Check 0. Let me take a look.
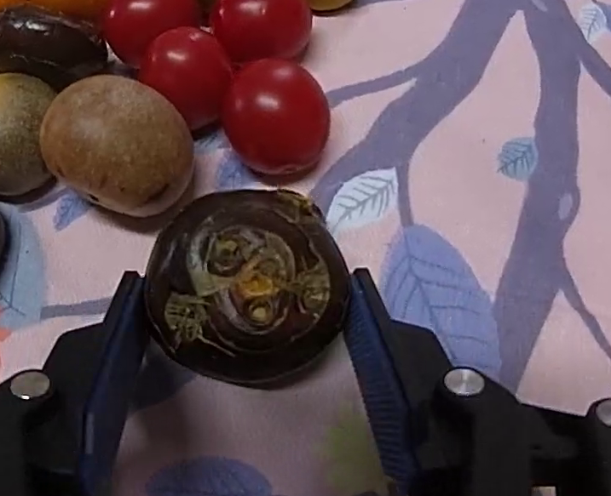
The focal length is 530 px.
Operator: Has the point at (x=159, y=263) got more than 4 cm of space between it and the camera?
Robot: Yes.
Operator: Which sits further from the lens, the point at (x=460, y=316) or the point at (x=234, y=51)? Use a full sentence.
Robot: Seen from the camera, of the point at (x=234, y=51) and the point at (x=460, y=316) the further one is the point at (x=234, y=51).
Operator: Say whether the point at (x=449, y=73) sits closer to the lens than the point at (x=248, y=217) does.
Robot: No.
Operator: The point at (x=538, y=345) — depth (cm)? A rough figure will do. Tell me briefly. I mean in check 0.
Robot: The depth of the point at (x=538, y=345) is 12 cm.
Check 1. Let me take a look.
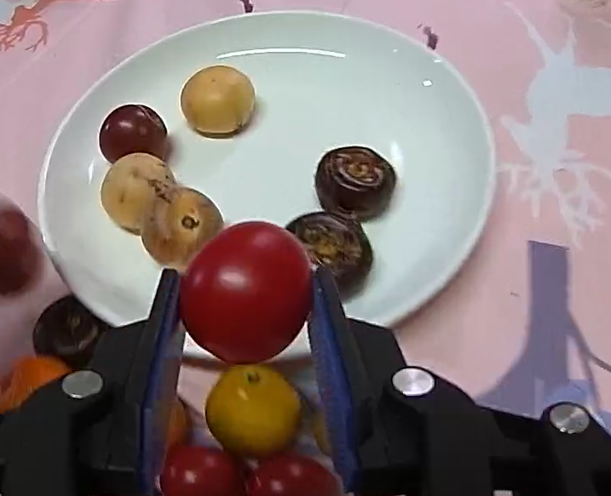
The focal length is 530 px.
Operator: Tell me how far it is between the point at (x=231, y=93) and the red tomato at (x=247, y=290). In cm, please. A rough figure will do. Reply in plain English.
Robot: Straight-line distance, the point at (x=231, y=93) to the red tomato at (x=247, y=290): 22 cm.
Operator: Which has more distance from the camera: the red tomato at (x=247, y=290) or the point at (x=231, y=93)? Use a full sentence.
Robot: Between the point at (x=231, y=93) and the red tomato at (x=247, y=290), the object deeper in the scene is the point at (x=231, y=93).
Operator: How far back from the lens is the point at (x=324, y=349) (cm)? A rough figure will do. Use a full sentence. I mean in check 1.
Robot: Along the camera's viewing axis, the point at (x=324, y=349) is 10 cm out.
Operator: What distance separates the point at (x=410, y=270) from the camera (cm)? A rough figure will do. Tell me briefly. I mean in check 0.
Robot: The point at (x=410, y=270) is at a depth of 13 cm.
